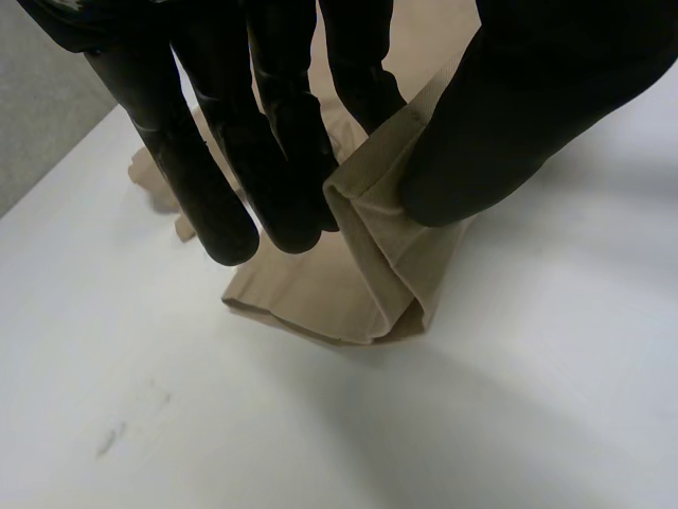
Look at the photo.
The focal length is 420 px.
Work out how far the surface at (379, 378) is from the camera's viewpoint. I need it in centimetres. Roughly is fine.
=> About 23 centimetres.
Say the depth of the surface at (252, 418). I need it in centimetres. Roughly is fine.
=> It's roughly 25 centimetres from the lens.
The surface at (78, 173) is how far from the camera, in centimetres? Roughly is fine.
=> That's 62 centimetres.
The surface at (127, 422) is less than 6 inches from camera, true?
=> No
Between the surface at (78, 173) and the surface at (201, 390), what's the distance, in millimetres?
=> ~508 millimetres
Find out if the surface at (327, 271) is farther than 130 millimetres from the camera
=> Yes
